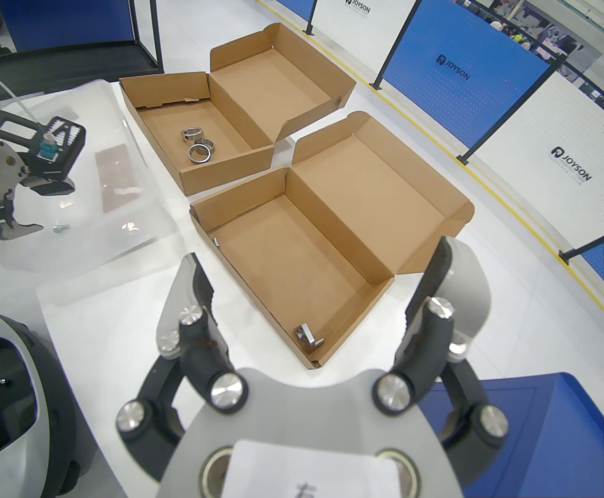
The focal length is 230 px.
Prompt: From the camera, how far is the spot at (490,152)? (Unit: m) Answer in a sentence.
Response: In this image, the depth of the spot at (490,152) is roughly 2.30 metres.

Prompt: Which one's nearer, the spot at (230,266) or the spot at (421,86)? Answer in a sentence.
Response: For the spot at (230,266) versus the spot at (421,86), closer to the camera is the spot at (230,266).

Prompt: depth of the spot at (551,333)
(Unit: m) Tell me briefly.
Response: The depth of the spot at (551,333) is 1.51 metres.

